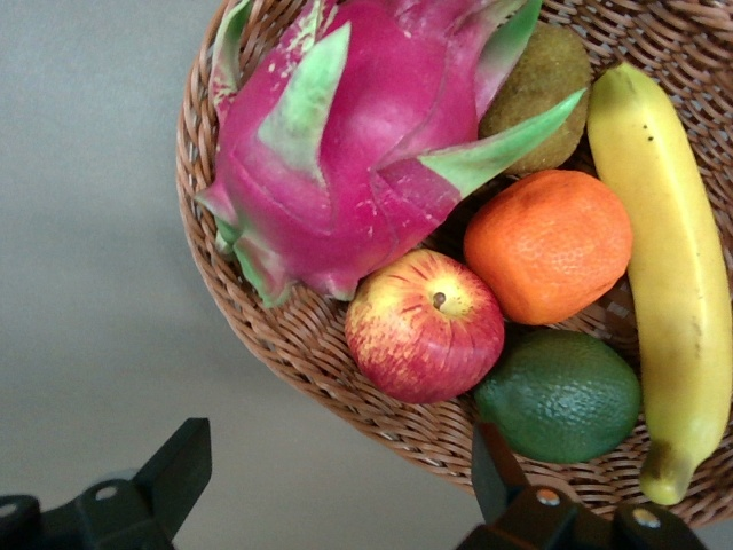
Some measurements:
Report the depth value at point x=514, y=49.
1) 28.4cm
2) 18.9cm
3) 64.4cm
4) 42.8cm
2)
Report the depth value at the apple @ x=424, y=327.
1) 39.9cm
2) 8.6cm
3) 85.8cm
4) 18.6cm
4)
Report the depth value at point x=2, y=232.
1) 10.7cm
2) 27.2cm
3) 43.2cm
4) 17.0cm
2)
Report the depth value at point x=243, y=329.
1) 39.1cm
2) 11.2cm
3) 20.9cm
3)
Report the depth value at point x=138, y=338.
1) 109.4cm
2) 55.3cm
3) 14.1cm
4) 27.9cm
4)
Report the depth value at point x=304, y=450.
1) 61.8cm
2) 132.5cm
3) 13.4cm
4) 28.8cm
4)
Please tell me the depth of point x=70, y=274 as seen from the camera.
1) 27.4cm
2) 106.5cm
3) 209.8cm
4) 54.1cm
1)
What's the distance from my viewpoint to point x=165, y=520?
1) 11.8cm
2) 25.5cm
1)
